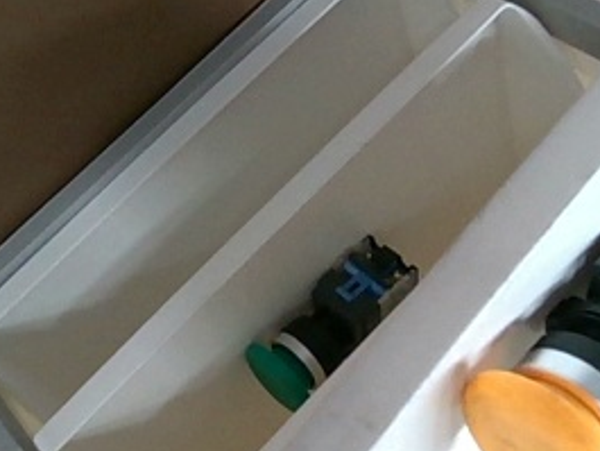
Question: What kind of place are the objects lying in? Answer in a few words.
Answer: A pale container with dividers

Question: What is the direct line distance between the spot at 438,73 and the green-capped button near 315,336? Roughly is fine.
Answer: 12 cm

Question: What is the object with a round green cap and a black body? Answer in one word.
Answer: Button

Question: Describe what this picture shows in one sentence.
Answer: A push button with a round green cap and a black body lies in a pale divided container, with an orange-capped one partly visible in the lower right corner.

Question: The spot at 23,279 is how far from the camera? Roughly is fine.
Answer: 36 cm

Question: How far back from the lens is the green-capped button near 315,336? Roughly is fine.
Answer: 37 cm

